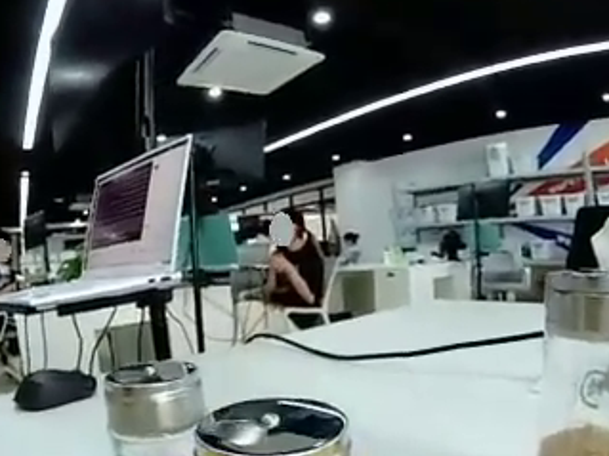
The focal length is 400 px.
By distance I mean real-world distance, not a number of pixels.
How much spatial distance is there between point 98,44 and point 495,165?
5.027 meters

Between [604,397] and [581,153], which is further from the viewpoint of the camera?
[581,153]

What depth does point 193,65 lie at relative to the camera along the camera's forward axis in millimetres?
2992

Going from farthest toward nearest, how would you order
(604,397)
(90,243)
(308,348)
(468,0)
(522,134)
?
1. (522,134)
2. (468,0)
3. (90,243)
4. (308,348)
5. (604,397)

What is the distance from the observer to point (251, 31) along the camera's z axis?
2724 mm

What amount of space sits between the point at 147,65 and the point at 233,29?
7.088 ft

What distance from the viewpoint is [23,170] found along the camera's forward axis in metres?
4.937

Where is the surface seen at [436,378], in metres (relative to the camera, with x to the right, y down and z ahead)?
(0.141, 0.153, 0.388)

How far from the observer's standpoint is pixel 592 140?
157.83 inches

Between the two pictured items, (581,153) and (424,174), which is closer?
(581,153)

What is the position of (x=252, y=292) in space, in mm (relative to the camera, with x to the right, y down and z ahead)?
(-308, 386, 2381)

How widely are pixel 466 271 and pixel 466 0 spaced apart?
2.627 meters

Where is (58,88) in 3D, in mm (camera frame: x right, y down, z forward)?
(-599, -384, 842)

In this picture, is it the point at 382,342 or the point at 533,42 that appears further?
the point at 533,42

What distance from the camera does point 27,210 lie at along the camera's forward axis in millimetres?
5320

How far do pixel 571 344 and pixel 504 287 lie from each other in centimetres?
396.5

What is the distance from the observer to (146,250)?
2.145ft

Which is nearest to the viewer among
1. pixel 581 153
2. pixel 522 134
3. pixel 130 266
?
pixel 130 266

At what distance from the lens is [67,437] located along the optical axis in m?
0.260

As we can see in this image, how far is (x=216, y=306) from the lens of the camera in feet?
7.209

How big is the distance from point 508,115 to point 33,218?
583.6 cm

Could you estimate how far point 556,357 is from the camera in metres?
0.138

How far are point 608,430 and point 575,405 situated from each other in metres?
0.019
